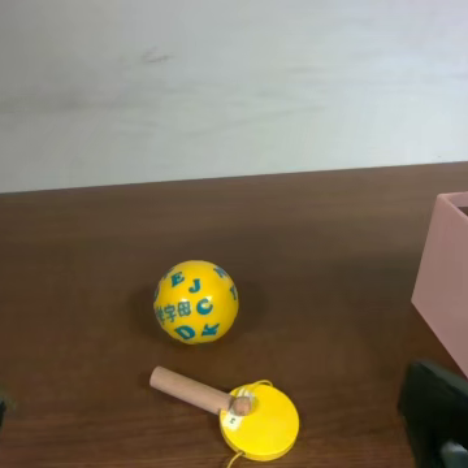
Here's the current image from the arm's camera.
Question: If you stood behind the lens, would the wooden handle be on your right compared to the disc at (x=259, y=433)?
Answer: no

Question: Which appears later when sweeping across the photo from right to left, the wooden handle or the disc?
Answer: the wooden handle

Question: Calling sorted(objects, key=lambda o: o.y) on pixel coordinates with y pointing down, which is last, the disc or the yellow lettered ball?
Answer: the disc

